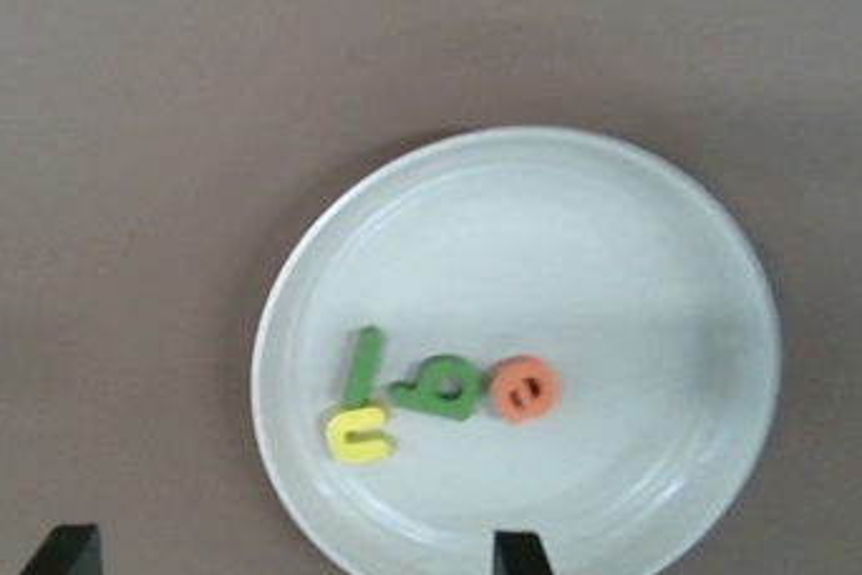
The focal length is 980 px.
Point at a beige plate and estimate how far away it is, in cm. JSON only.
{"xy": [613, 268], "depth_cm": 37.9}
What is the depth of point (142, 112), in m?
0.367
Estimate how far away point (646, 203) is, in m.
0.364
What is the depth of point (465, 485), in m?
0.400
